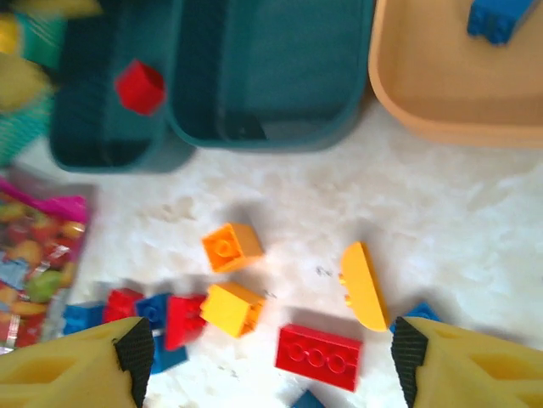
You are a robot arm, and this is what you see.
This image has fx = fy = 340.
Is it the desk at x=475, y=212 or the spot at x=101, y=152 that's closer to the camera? Looks like the desk at x=475, y=212.
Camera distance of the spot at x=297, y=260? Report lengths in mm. 290 mm from the camera.
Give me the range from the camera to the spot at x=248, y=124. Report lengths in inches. 12.7 in.
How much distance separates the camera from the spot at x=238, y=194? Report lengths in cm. It's about 32.1 cm away.
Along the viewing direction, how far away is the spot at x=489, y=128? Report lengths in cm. Estimated at 18.2 cm.
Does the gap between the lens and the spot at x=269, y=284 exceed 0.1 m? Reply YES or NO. YES
